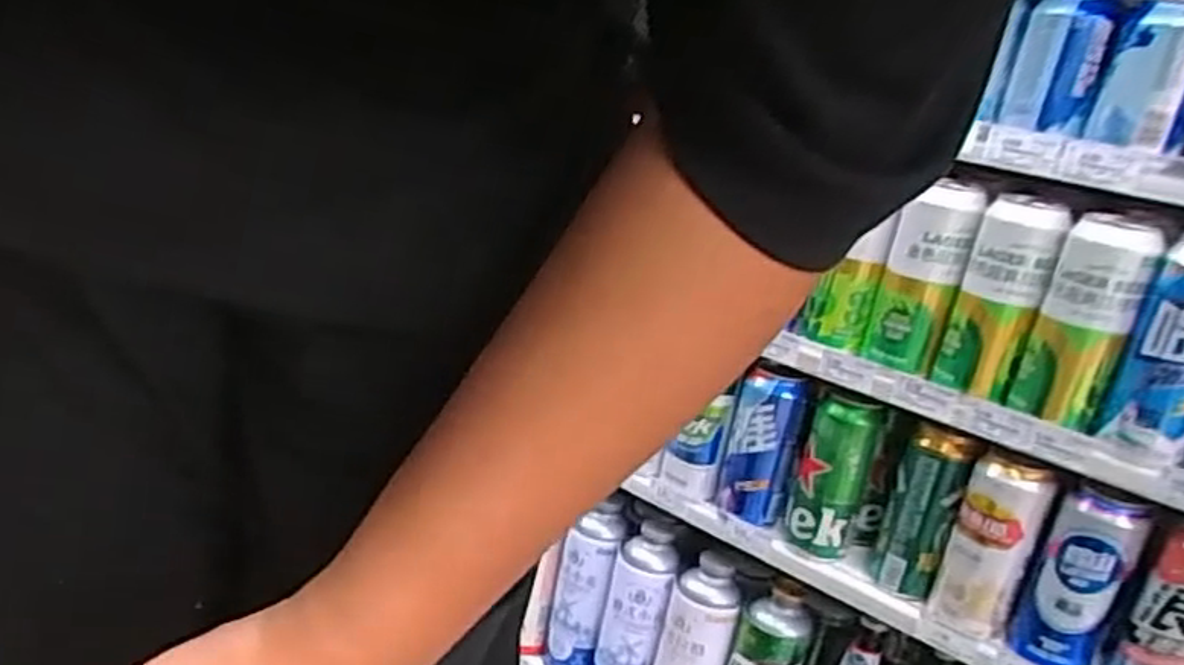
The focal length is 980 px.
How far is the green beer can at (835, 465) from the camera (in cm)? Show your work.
Edges: (859, 399), (807, 554)
True span ~ 15.7 cm
Span in the image = sqrt((859 - 807)**2 + (554 - 399)**2) = 163 px
Distance from the camera = focal length * true span / span in the image = 980 * 15.7 / 163 = 94.4 cm
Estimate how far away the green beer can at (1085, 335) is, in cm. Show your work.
Edges: (1127, 216), (1041, 420)
True span ~ 17.2 cm
Span in the image = sqrt((1127 - 1041)**2 + (420 - 216)**2) = 221 px
Distance from the camera = focal length * true span / span in the image = 980 * 17.2 / 221 = 76.3 cm
